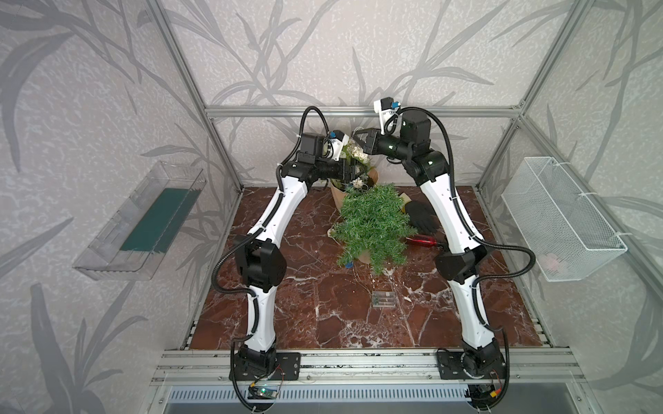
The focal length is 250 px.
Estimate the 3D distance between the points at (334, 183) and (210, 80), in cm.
56.4
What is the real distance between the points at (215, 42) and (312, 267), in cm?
81.5
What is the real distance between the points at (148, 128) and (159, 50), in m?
0.249
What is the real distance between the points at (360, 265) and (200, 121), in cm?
81.7
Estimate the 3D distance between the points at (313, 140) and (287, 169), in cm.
10.5
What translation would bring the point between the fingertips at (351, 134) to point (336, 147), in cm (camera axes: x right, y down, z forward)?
-4.5, 3.1, 3.8
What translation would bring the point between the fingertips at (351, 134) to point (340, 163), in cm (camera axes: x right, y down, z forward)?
-3.3, 8.0, 2.2
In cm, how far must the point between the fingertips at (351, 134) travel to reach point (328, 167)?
11.9
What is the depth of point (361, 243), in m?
0.822
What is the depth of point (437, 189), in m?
0.579
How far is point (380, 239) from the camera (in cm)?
73.0
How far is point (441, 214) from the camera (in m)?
0.594
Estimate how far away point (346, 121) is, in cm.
102.2
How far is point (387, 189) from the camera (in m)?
0.746
